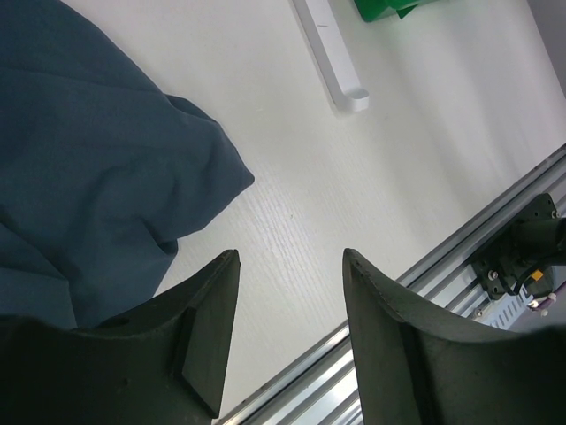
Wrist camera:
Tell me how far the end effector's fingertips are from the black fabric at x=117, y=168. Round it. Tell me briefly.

I'd put it at 18 cm.

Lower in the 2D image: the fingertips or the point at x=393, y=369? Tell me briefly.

The point at x=393, y=369 is lower in the 2D image.

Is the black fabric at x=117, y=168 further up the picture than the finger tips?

Yes.

